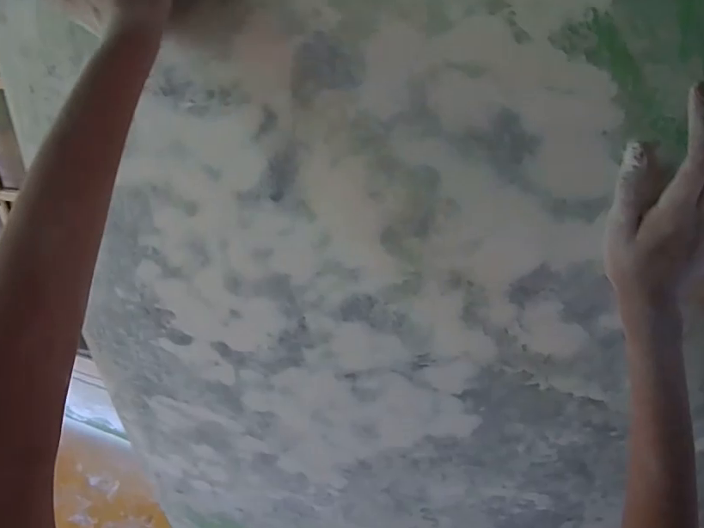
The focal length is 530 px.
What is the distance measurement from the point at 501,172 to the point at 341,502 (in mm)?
551

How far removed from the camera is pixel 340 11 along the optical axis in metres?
0.30

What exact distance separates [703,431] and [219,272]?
21.07 inches

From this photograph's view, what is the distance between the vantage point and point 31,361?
0.22 metres

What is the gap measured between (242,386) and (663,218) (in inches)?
17.82

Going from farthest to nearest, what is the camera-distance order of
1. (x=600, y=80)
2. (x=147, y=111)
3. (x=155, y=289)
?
1. (x=155, y=289)
2. (x=147, y=111)
3. (x=600, y=80)

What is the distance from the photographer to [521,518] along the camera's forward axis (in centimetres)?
63.9

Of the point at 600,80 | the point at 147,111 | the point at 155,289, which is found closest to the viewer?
the point at 600,80

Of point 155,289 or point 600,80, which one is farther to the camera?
point 155,289

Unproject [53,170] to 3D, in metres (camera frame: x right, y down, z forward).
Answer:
(-0.152, -0.051, 0.238)

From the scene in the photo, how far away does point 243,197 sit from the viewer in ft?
1.32

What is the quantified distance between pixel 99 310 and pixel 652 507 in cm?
56.5

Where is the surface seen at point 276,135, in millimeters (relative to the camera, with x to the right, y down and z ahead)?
(-51, -91, 364)

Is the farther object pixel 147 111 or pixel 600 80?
pixel 147 111

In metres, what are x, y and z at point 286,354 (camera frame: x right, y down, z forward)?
(-0.064, 0.090, 0.518)

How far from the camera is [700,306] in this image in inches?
14.80

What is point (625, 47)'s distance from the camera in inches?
10.72

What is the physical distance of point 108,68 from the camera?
260 millimetres

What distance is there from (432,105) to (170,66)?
18.3 centimetres

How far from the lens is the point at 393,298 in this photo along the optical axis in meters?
0.44

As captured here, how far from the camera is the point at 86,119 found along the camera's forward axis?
0.25m

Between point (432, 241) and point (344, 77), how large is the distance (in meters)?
0.14

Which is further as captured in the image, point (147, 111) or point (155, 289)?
point (155, 289)
